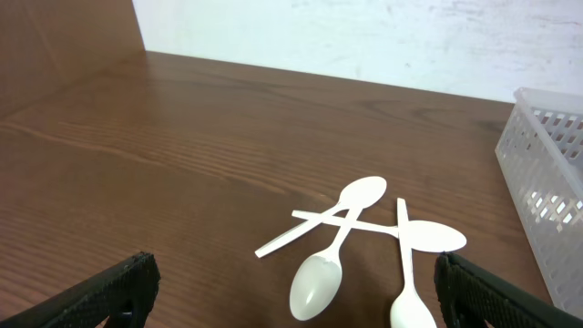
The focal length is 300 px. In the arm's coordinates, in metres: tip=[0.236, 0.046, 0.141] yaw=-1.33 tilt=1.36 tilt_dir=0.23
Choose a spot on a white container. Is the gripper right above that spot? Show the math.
White container: pixel (539, 148)
Going straight down, the gripper lands: below the picture
Gap right in the picture: about 0.253 m
Gap up in the picture: about 0.188 m
Picture right, in the arm's axes = (cos(yaw), sin(yaw)) = (cos(-1.33), sin(-1.33)) = (0.238, -0.971)
Picture up, in the arm's axes = (-sin(yaw), cos(yaw)) = (0.971, 0.238)
Move = gap right * picture right + gap up * picture up = 0.253 * (0.238, -0.971) + 0.188 * (0.971, 0.238) = (0.243, -0.201) m
Goal = tip + move = (0.236, 0.046) + (0.243, -0.201) = (0.479, -0.155) m
Length of the move = sqrt(0.243^2 + (-0.201)^2) = 0.315 m
Lined up (within 0.02 m)? 0.315 >= 0.02, so no
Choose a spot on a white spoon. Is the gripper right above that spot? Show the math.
White spoon: pixel (319, 274)
Going straight down, the gripper lands: below the picture
Gap right in the picture: about 0.030 m
Gap up in the picture: about 0.083 m
Picture right, in the arm's axes = (cos(yaw), sin(yaw)) = (cos(-1.33), sin(-1.33)) = (0.238, -0.971)
Picture up, in the arm's axes = (-sin(yaw), cos(yaw)) = (0.971, 0.238)
Move = gap right * picture right + gap up * picture up = 0.030 * (0.238, -0.971) + 0.083 * (0.971, 0.238) = (0.088, -0.009) m
Goal = tip + move = (0.236, 0.046) + (0.088, -0.009) = (0.324, 0.037) m
Length of the move = sqrt(0.088^2 + (-0.009)^2) = 0.088 m
Lined up (within 0.02 m)? 0.088 >= 0.02, so no
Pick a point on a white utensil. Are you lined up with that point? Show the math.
White utensil: pixel (361, 194)
Going straight down, the gripper lands: below the picture
Gap right in the picture: about 0.081 m
Gap up in the picture: about 0.179 m
Picture right, in the arm's axes = (cos(yaw), sin(yaw)) = (cos(-1.33), sin(-1.33)) = (0.238, -0.971)
Picture up, in the arm's axes = (-sin(yaw), cos(yaw)) = (0.971, 0.238)
Move = gap right * picture right + gap up * picture up = 0.081 * (0.238, -0.971) + 0.179 * (0.971, 0.238) = (0.193, -0.036) m
Goal = tip + move = (0.236, 0.046) + (0.193, -0.036) = (0.429, 0.010) m
Length of the move = sqrt(0.193^2 + (-0.036)^2) = 0.196 m
Lined up (within 0.02 m)? 0.196 >= 0.02, so no
